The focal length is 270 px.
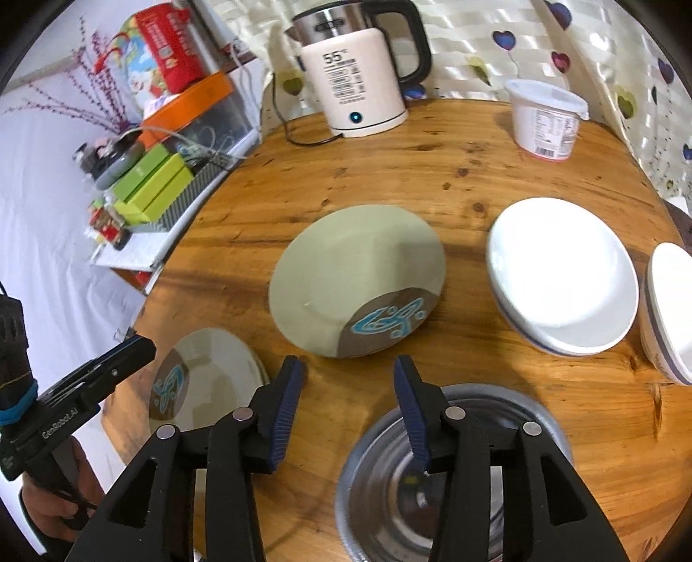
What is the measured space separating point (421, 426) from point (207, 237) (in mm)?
393

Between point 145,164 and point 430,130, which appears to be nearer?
point 430,130

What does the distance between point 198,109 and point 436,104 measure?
20.67 inches

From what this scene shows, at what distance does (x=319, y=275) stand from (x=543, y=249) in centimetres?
18.3

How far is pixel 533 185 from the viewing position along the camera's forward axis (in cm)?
22.6

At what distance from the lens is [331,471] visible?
15.5 centimetres

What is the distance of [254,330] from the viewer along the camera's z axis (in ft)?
0.784

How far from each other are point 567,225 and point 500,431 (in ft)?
0.510

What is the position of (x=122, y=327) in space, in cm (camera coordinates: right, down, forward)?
(-99.5, 14.9, 87.2)

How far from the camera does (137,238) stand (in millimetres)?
526

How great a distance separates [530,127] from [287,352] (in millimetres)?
376

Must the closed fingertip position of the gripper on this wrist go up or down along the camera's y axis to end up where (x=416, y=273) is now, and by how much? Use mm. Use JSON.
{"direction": "up", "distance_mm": 52}

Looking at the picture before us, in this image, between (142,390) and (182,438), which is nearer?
(182,438)

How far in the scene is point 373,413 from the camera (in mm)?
170

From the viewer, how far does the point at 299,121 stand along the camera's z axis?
20.68 inches

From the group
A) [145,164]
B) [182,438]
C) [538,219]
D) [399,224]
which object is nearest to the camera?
[182,438]

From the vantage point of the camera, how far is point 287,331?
0.667ft

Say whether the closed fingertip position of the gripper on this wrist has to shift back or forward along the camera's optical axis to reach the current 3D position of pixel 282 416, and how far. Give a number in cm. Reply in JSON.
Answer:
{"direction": "back", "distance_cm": 4.9}

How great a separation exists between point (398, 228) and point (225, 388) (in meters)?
0.210

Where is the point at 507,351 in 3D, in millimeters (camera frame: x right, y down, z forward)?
(114, 41, 160)

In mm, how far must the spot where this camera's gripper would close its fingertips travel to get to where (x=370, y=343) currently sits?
50

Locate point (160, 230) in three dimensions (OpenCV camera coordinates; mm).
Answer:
(-390, -134, 452)

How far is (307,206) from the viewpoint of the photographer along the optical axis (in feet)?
1.030

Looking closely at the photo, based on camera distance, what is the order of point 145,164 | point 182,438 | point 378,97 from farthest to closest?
point 145,164 > point 378,97 > point 182,438

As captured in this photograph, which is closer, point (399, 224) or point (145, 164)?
point (399, 224)

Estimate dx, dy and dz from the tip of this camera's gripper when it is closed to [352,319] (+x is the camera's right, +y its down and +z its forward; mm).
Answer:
(4, -17, 71)

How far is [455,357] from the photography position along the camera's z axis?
0.562ft
